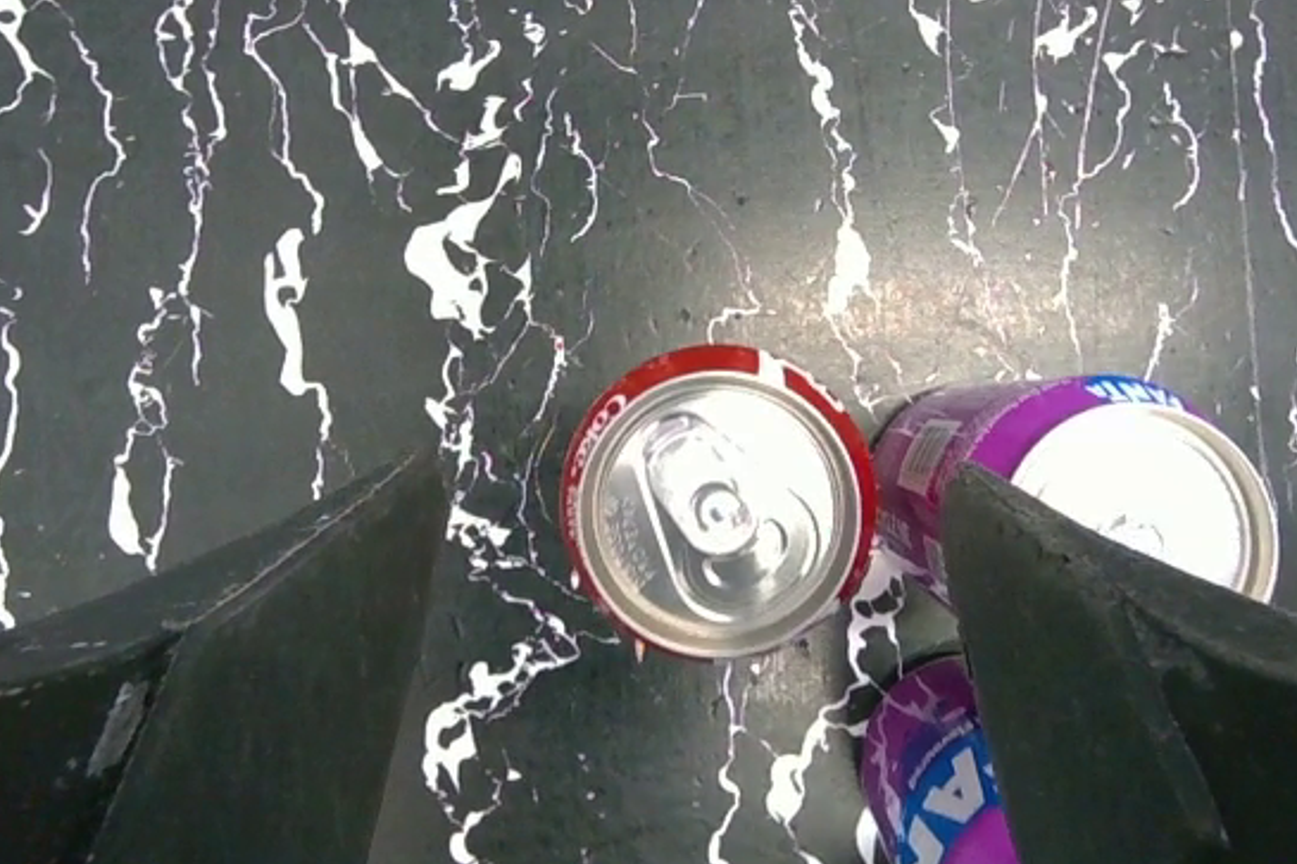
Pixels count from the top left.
Q: gripper aperture needed for the red can at (719,481)?
A: 6.0 centimetres
Q: Tell me how far into the scene the red can at (719,481) sits, measured from the camera.
A: 17.6 centimetres
Q: How far from the camera would you say the purple can at (1110,451) is?
A: 17.5 centimetres
